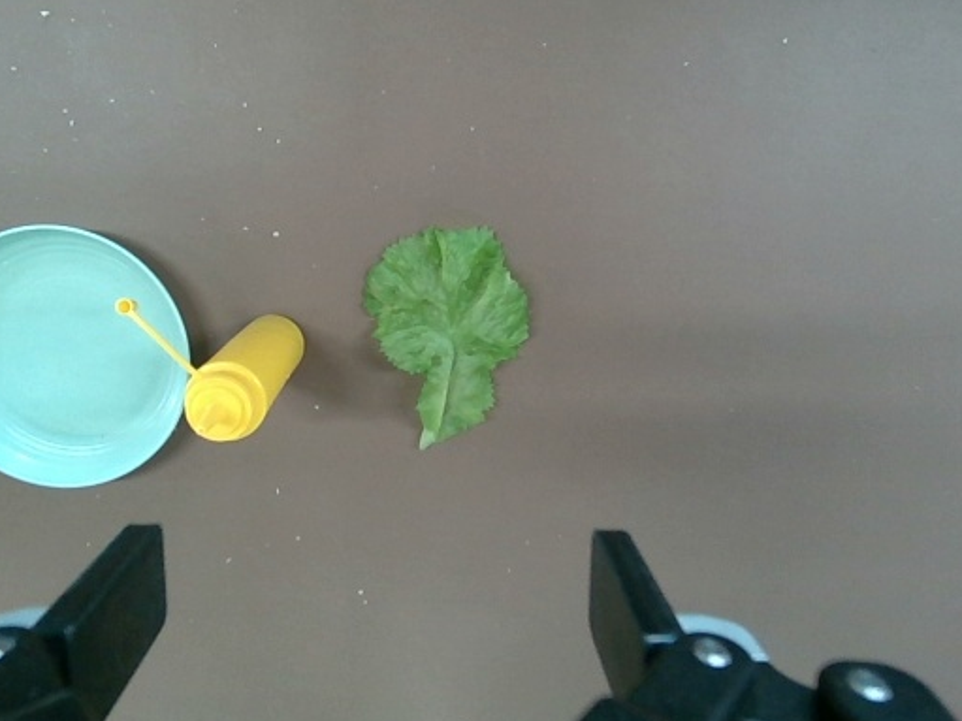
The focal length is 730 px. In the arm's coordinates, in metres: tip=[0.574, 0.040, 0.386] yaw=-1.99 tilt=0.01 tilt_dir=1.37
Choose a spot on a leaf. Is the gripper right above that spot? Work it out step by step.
Leaf: at (447, 302)
Where the gripper would land: (419, 302)
Gap right in the picture: about 0.021 m
Gap up in the picture: about 0.000 m
Picture right, in the arm's axes = (cos(yaw), sin(yaw)) = (cos(-1.99), sin(-1.99)) = (-0.407, -0.913)
Picture up, in the arm's axes = (-sin(yaw), cos(yaw)) = (0.913, -0.407)
Move = gap right * picture right + gap up * picture up = 0.021 * (-0.407, -0.913) + 0.000 * (0.913, -0.407) = (-0.009, -0.019) m
New position = tip + move = (0.574, 0.040) + (-0.009, -0.019) = (0.565, 0.021) m
Distance to move = sqrt((-0.009)^2 + (-0.019)^2) = 0.021 m
Lined up (within 0.02 m)? 0.021 >= 0.02, so no
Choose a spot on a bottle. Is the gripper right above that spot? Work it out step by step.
Bottle: at (232, 390)
Where the gripper would land: (419, 302)
Gap right in the picture: about -0.101 m
Gap up in the picture: about -0.027 m
Picture right, in the arm's axes = (cos(yaw), sin(yaw)) = (cos(-1.99), sin(-1.99)) = (-0.407, -0.913)
Picture up, in the arm's axes = (-sin(yaw), cos(yaw)) = (0.913, -0.407)
Move = gap right * picture right + gap up * picture up = -0.101 * (-0.407, -0.913) + (-0.027) * (0.913, -0.407) = (0.016, 0.103) m
New position = tip + move = (0.574, 0.040) + (0.016, 0.103) = (0.590, 0.143) m
Distance to move = sqrt(0.016^2 + 0.103^2) = 0.104 m
Lined up (within 0.02 m)? 0.104 >= 0.02, so no
